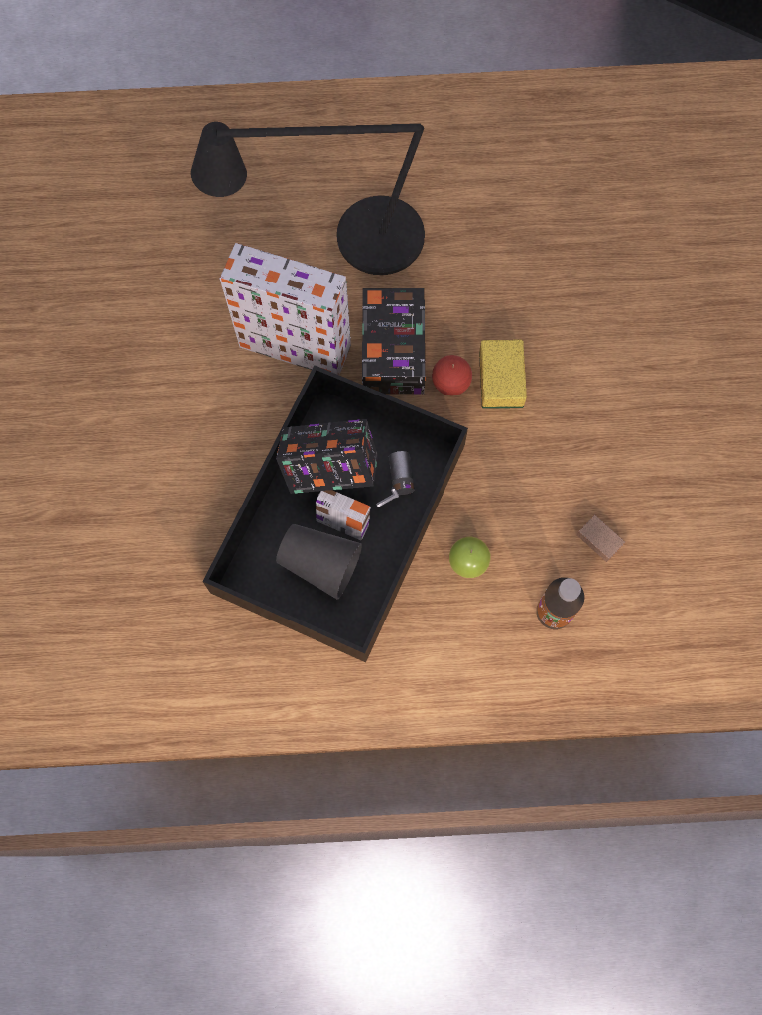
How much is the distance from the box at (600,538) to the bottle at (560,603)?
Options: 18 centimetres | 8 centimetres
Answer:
18 centimetres
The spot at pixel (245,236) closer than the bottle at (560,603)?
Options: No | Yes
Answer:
No
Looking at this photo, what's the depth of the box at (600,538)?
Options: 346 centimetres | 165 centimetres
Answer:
165 centimetres
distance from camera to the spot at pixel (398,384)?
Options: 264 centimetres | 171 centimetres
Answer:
171 centimetres
